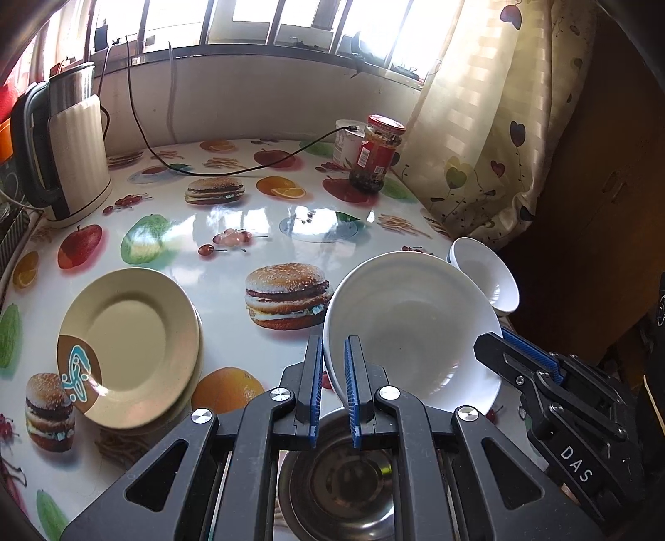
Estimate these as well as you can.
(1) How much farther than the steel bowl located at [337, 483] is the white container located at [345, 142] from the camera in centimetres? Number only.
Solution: 28.1
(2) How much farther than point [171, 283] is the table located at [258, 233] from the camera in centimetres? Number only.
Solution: 11.2
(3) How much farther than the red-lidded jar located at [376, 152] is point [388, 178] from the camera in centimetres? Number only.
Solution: 13.1
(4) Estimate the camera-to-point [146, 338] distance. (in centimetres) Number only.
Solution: 17.0
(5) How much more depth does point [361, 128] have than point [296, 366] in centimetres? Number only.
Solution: 35.8
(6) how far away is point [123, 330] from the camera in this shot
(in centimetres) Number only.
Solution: 16.6
